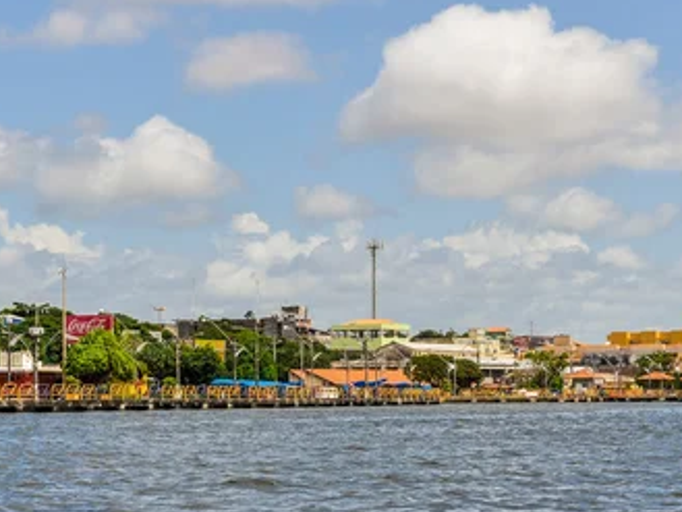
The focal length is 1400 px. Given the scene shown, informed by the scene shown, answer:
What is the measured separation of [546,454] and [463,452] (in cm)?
311

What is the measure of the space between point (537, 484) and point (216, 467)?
34.9ft

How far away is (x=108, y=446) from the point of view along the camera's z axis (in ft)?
174

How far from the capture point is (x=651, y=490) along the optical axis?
31254 millimetres

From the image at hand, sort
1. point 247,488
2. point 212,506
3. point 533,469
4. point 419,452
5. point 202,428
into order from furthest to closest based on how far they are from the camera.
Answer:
point 202,428 > point 419,452 > point 533,469 > point 247,488 > point 212,506

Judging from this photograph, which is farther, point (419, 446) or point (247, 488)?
point (419, 446)

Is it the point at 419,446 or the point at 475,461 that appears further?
the point at 419,446

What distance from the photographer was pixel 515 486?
32.9m

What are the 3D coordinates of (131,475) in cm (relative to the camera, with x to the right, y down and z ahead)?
(-545, 572, 3633)

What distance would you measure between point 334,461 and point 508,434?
27673mm

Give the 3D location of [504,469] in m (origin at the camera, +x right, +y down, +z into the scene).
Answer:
(4.70, 6.12, 39.80)

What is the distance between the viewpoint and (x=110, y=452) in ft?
158

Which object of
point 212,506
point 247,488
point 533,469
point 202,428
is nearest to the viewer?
point 212,506

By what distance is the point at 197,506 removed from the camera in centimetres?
2699

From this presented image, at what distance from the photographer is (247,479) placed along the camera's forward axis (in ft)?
113

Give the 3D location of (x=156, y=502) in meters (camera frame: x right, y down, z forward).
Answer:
(-3.71, 4.97, 28.04)

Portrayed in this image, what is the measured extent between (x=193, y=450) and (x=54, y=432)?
1901 cm

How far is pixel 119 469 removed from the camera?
38991 millimetres

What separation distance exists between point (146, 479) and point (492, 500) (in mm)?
10158

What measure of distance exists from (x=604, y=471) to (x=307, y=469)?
8.28 meters

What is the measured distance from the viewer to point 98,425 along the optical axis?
77.3 metres

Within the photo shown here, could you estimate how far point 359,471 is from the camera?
127 ft

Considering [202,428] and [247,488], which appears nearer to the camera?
[247,488]
